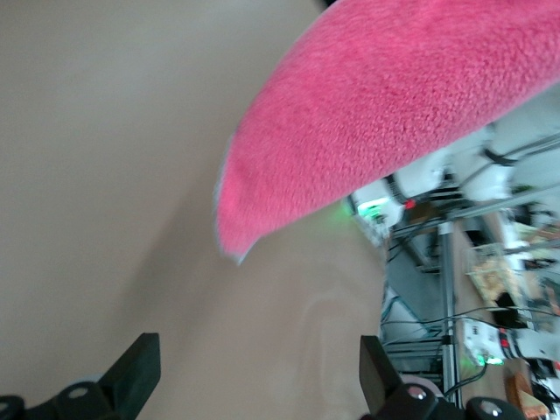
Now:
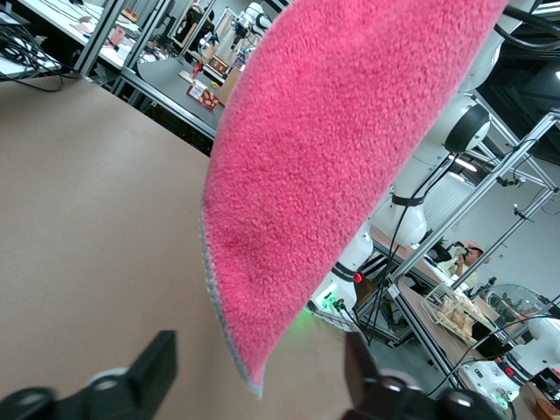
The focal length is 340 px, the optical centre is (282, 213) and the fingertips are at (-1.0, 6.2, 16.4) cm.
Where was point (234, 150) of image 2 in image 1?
[266, 102]
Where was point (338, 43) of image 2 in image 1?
[391, 41]
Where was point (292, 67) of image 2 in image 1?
[342, 48]
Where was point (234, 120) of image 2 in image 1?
[278, 74]
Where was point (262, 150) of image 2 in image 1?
[284, 114]
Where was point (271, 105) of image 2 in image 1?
[309, 76]
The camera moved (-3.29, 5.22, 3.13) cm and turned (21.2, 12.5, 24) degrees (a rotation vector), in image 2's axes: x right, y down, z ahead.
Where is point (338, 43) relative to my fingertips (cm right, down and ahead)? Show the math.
In image 1: (391, 41)
Lens distortion: small
Without the rotation = (391, 41) rotated by (-21.2, -12.5, -24) degrees = (263, 169)
Shift in y = 169 - 43 = 126 px
Pixels from centre = 169 - 213 = -44 px
Depth = (focal length · move down - pixels from centre · move ahead) / shift = (340 · 5.22 - (-44) · 3.13) / 126 = (1774.8 - (-137.72)) / 126 = 1912.52 / 126 = 15.2 cm
Right of the camera = (x - centre x) · depth / focal length = (338 - 282) · 15.2 / 340 = 2.5 cm
Down from the camera = (y - centre y) · depth / focal length = (43 - 213) · 15.2 / 340 = -7.6 cm
Offset = (right, down, depth) - fingertips = (2.5, -7.6, 15.2) - (-1.0, 6.2, 16.4) = (3.5, -13.8, -1.2) cm
Between the fingers? no
